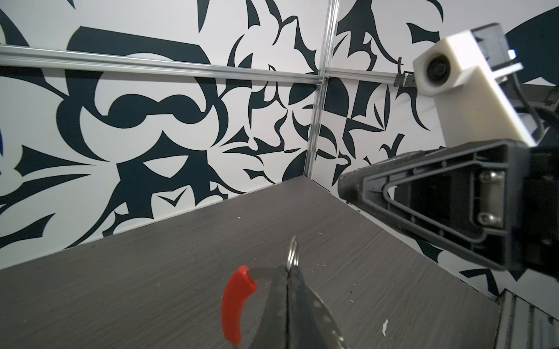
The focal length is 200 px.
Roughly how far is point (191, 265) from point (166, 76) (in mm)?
455

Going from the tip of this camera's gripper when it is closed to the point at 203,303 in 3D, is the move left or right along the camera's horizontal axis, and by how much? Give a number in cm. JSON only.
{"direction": "left", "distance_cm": 17.3}

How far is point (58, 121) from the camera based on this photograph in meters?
0.421

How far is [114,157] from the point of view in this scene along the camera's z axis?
50.3 centimetres

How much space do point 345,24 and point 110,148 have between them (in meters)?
0.837

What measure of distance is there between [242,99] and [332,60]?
0.411m

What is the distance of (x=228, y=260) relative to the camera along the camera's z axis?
0.500 m

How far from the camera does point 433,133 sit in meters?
0.572

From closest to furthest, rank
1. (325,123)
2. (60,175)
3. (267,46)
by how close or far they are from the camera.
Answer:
(60,175) → (267,46) → (325,123)

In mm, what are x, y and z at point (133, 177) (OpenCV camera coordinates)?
(-428, 27, 543)

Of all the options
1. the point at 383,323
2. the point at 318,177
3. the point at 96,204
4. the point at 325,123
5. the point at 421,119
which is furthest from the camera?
the point at 318,177

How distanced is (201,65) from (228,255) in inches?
18.99

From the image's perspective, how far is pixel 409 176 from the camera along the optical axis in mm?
110

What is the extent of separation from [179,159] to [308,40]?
1.993ft

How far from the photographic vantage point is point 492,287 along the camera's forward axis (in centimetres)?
52.1

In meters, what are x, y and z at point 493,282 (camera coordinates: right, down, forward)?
(0.549, 0.290, 0.519)

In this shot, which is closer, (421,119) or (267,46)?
(421,119)

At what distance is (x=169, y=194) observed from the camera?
24.32 inches

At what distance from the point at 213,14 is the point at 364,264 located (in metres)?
0.749

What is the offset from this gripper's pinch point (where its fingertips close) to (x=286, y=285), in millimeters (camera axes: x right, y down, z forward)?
(1, -7, -16)

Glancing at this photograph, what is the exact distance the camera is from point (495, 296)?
51.7cm

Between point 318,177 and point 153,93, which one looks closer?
point 153,93

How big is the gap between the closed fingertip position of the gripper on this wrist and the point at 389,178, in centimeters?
7.6

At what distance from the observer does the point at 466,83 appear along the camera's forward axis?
0.441ft

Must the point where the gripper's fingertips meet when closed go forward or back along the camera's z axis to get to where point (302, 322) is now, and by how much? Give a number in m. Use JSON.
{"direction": "back", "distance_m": 0.032}

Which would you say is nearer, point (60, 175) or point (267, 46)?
point (60, 175)

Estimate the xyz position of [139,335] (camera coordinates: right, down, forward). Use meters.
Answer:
(-0.263, 0.281, 0.347)
